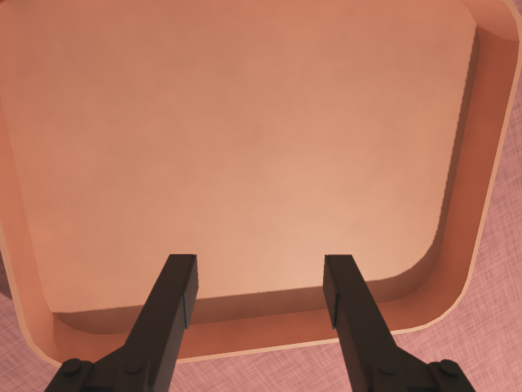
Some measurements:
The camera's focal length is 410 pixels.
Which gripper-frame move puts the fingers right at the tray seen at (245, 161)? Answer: 9 millimetres left, 12 millimetres up and 109 millimetres forward
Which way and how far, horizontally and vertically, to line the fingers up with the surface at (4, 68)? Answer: 133 millimetres left and 69 millimetres up
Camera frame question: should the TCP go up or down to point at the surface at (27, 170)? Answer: up
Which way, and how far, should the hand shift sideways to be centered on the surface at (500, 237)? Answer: 191 millimetres right
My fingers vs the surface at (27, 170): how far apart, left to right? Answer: 133 millimetres left
